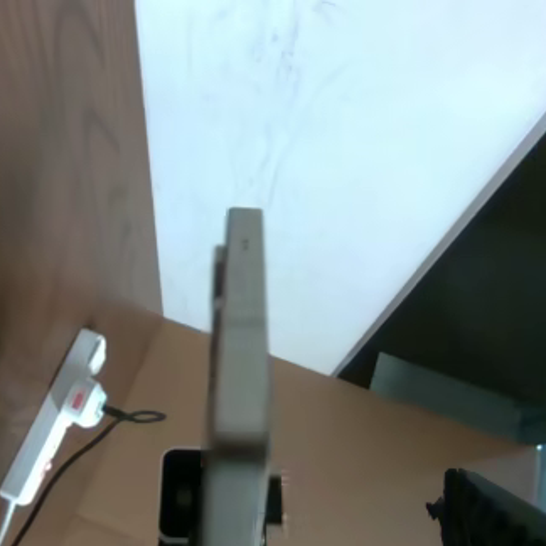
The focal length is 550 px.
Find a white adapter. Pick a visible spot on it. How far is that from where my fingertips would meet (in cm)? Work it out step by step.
Where the fingertips would meet: at (199, 497), depth ≈ 9.5 cm
White adapter: at (74, 398), depth ≈ 59.9 cm
Ahead = object depth - fingertip depth = 59.9 - 9.5 = 50.4 cm
Right of the fingertips ≈ -14.2 cm
Down from the fingertips ≈ 7.0 cm
Straight-line distance = sqrt(ahead^2 + right^2 + down^2) = sqrt(50.4^2 + (-14.2)^2 + 7.0^2) = 52.8 cm
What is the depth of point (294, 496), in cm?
95.7
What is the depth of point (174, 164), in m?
0.658
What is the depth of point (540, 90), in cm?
42.5
